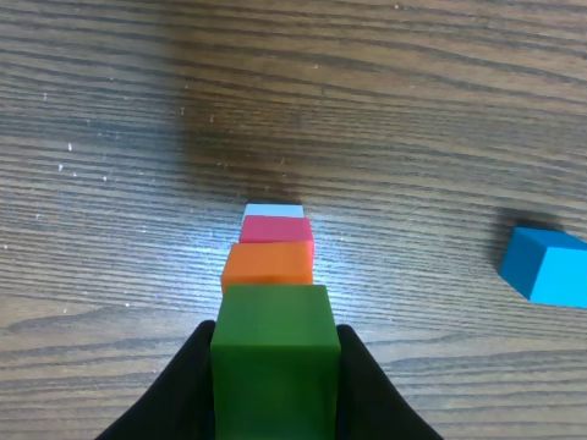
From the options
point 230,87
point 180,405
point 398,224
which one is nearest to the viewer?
point 180,405

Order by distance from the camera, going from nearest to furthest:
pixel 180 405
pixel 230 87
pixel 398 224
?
pixel 180 405 < pixel 230 87 < pixel 398 224

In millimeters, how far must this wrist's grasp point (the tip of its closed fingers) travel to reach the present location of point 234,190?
98

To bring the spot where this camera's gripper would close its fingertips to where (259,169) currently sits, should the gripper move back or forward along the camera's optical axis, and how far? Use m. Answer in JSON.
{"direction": "forward", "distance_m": 0.082}

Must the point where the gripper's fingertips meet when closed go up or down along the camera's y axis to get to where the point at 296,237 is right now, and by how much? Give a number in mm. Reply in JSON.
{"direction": "up", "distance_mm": 26}

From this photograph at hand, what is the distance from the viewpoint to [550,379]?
0.722 ft

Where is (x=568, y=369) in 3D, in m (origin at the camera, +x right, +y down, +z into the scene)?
(0.145, 0.080, 0.218)

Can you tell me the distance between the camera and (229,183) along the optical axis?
0.182m

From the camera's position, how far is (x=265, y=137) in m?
0.177

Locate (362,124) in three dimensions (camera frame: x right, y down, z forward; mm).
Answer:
(30, -42, 177)

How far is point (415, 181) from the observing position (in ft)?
0.607

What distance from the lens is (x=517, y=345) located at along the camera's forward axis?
21.3cm

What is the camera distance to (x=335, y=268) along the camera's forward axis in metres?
0.196

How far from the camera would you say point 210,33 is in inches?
6.45

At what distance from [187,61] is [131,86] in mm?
27

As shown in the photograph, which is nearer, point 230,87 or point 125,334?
point 230,87

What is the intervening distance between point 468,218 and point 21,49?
21.1 cm

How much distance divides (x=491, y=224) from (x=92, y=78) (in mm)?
191

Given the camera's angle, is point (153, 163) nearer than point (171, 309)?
Yes

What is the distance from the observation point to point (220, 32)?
164 millimetres

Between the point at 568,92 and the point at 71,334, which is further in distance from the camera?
the point at 71,334

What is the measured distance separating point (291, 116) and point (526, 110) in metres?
0.101

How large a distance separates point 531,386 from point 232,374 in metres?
0.208

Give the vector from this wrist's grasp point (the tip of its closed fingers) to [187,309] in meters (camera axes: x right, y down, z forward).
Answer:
(-0.048, 0.014, 0.101)

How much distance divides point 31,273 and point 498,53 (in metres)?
0.236

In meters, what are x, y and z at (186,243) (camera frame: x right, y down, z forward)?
(-0.051, 0.011, 0.189)

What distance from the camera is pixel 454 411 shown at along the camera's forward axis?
224mm
